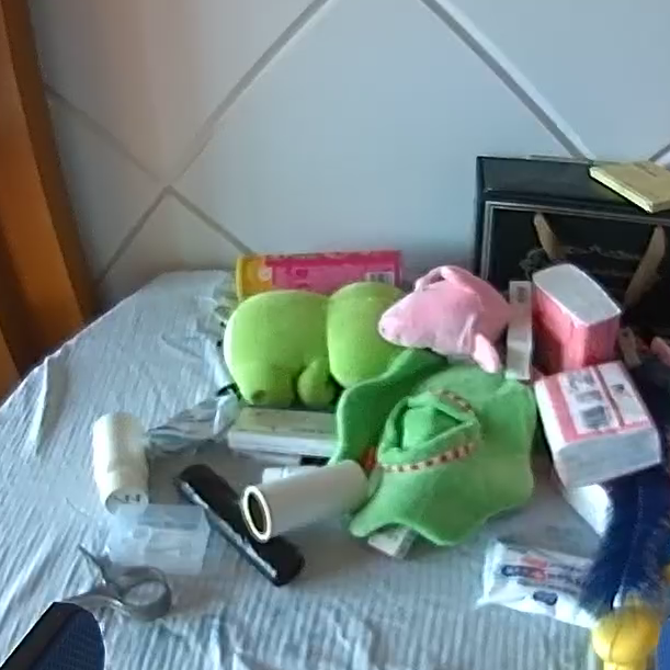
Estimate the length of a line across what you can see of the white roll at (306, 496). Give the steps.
Real span ≈ 11.2 cm
Edge pixels: (244, 518), (365, 476)
Span in pixels = √((365 − 244)² + (518 − 476)²) = 128 px
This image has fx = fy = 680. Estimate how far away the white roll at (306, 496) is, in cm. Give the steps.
Distance from the camera = focal length × real span / span in pixels = 680 × 11.2 / 128 = 59.5 cm
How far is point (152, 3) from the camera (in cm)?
68.9
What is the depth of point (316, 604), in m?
0.550
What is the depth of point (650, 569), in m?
0.486
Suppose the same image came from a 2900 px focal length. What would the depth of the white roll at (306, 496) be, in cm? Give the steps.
Distance from the camera = focal length × real span / span in pixels = 2900 × 11.2 / 128 = 253.7 cm
